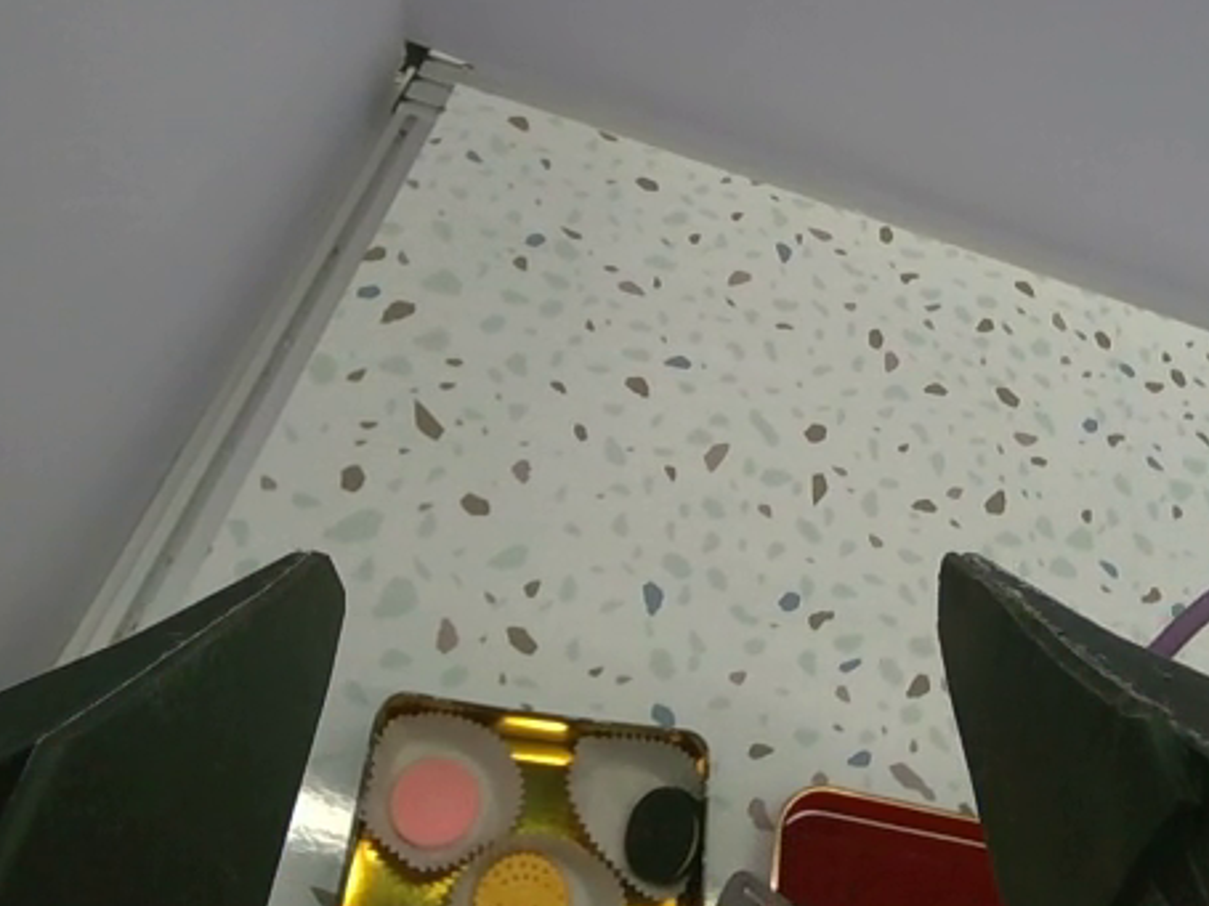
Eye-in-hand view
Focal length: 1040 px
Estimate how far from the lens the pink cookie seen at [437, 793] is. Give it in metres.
0.53 m.
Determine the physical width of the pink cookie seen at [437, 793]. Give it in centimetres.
4 cm.
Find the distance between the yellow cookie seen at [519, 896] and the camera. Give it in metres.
0.50 m.
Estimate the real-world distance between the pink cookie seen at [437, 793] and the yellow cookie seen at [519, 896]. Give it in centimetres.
7 cm.
